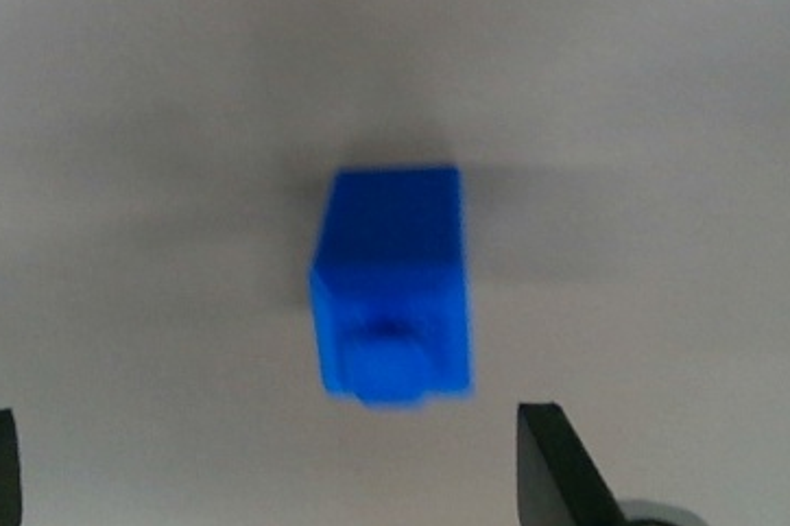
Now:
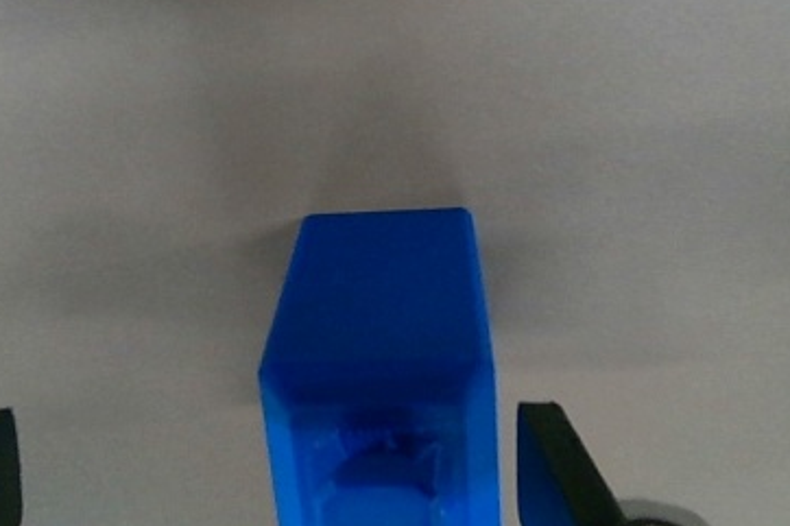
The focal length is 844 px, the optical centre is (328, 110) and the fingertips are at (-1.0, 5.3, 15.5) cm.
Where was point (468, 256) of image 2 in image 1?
[454, 206]
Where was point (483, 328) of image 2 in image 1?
[464, 258]
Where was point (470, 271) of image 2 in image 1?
[456, 217]
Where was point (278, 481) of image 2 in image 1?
[321, 348]
